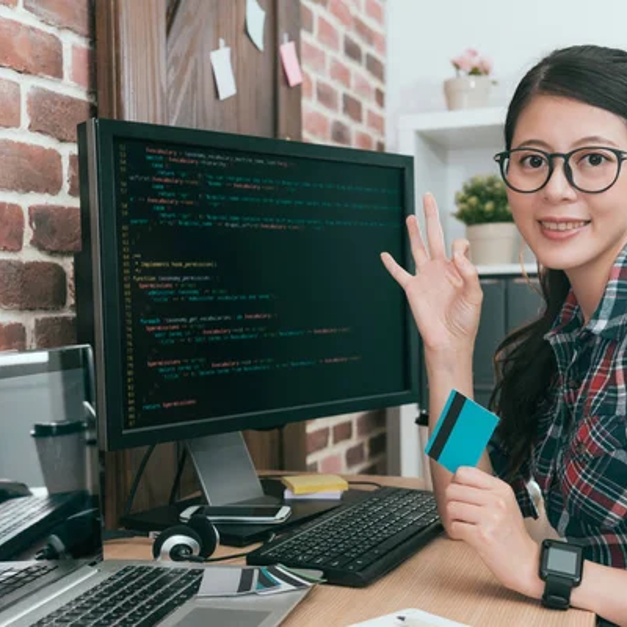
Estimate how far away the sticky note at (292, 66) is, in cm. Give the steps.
Endpoints: (285, 41), (296, 86)
Actual size ≈ 10.5 cm
Size in the image = √((296 − 285)² + (86 − 41)²) = 46 px
Focal length ≈ 860 px
Depth = focal length × actual size / size in the image = 860 × 10.5 / 46 = 196.3 cm
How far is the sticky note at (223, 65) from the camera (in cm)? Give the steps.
Endpoints: (219, 40), (228, 98)
Actual size ≈ 11.4 cm
Size in the image = √((228 − 219)² + (98 − 40)²) = 59 px
Depth = focal length × actual size / size in the image = 860 × 11.4 / 59 = 166.2 cm
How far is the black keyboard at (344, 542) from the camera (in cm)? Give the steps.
Endpoints: (267, 565), (420, 490)
Actual size ≈ 21.2 cm
Size in the image = √((420 − 267)² + (565 − 490)²) = 170 px
Depth = focal length × actual size / size in the image = 860 × 21.2 / 170 = 107.2 cm
